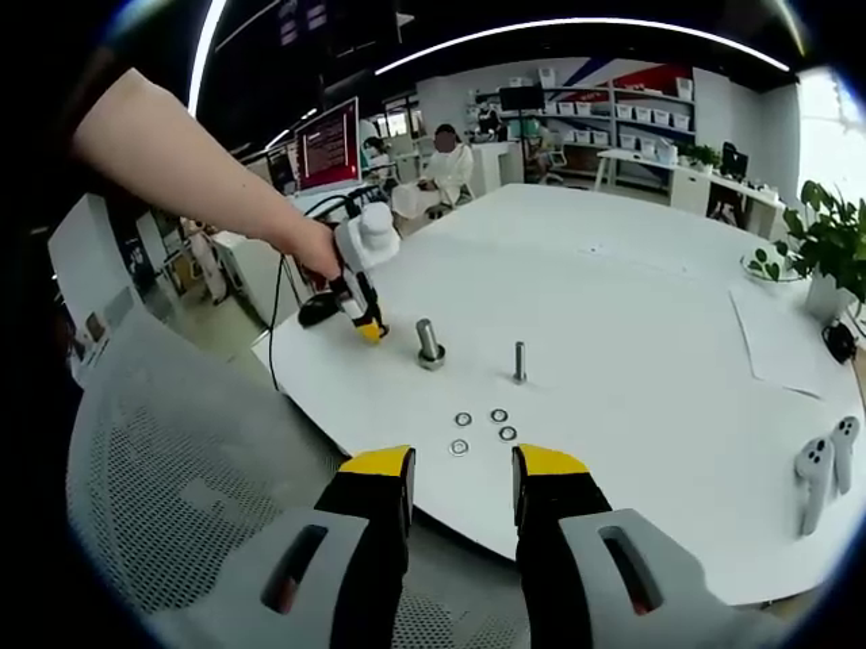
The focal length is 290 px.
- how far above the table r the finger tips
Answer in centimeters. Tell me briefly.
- I'd estimate 15.0 centimetres.
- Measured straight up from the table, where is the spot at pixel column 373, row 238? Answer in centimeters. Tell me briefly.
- Its height is 16.9 centimetres.
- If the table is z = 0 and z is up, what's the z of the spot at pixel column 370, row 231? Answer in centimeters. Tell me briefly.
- It's 17.8 centimetres up.
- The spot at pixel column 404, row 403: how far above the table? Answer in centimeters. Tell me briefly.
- Its height is 0.0 centimetres.
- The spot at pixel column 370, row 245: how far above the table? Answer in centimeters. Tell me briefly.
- It's 16.1 centimetres up.
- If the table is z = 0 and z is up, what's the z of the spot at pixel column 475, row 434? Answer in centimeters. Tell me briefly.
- It's 0.0 centimetres up.
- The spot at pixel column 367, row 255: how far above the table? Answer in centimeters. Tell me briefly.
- Its height is 14.9 centimetres.
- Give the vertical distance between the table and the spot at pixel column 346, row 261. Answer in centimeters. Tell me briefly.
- Its height is 14.7 centimetres.
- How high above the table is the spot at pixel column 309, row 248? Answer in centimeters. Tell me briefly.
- It's 18.0 centimetres up.
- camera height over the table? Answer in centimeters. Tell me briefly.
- It's 27.3 centimetres up.
